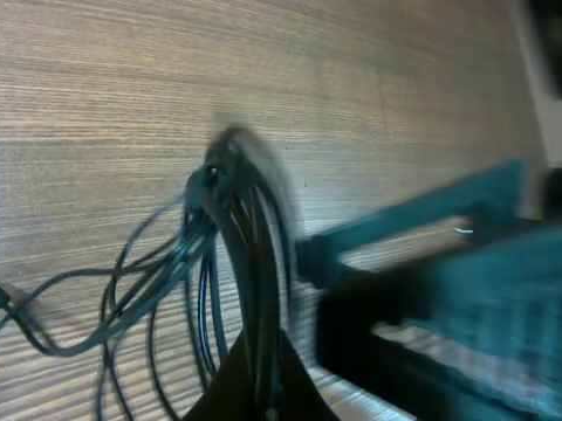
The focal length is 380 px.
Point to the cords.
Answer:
(254, 252)

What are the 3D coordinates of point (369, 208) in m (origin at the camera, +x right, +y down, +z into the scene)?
(0.102, -0.002, 0.443)

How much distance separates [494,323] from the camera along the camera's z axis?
7.1 cm

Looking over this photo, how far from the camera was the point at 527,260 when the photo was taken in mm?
64

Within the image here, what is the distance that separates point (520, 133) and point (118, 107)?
2.308 ft

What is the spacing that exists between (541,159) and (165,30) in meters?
0.735

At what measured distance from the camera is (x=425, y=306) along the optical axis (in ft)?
0.232

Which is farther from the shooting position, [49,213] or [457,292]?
[49,213]

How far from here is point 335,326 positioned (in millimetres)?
75

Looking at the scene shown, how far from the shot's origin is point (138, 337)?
27.9cm

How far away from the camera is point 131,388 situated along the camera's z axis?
0.271 meters

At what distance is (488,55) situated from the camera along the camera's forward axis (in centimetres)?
68.4

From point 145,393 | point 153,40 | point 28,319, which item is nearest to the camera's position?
point 28,319

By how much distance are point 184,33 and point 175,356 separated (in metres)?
0.279

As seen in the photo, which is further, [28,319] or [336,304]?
[28,319]

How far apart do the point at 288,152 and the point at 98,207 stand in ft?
0.620

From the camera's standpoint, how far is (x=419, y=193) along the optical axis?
50.4cm

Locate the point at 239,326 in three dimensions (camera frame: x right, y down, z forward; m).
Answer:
(-0.036, 0.100, 0.325)
